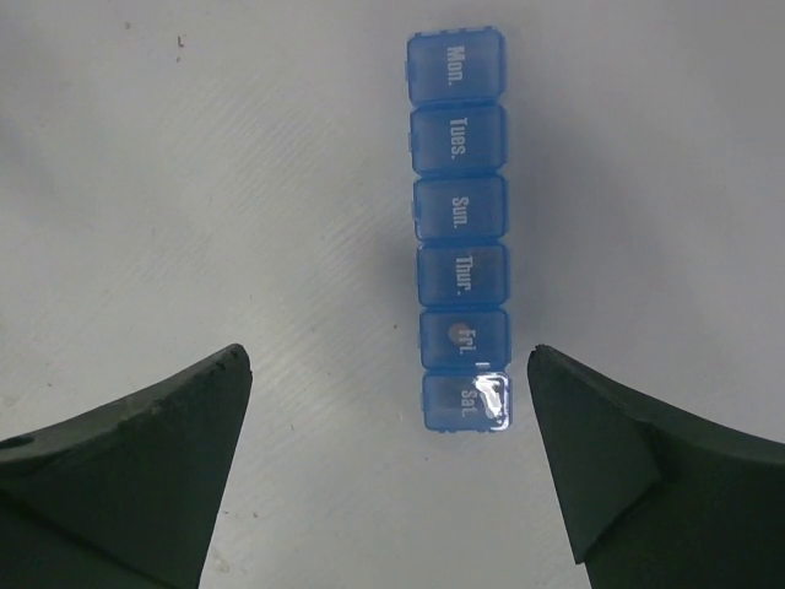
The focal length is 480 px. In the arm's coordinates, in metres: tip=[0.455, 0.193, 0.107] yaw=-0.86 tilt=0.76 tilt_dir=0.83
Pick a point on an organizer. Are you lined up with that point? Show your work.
Organizer: at (456, 73)
Spot straight below the gripper: (411, 312)
Offset right in the image ≈ 0.021 m
Offset up in the image ≈ 0.102 m
Image right, in the arm's axes = (cos(yaw), sin(yaw)) = (cos(-0.86), sin(-0.86)) = (0.652, -0.758)
Image up, in the arm's axes = (-sin(yaw), cos(yaw)) = (0.758, 0.652)
Move = offset right × image right + offset up × image up = 0.021 × (0.652, -0.758) + 0.102 × (0.758, 0.652) = (0.091, 0.051) m
New position = tip + move = (0.455, 0.193) + (0.091, 0.051) = (0.546, 0.244) m
Length of the move = √(0.091² + 0.051²) = 0.104 m
Lined up (within 0.02 m)? 0.104 ≥ 0.02, so no
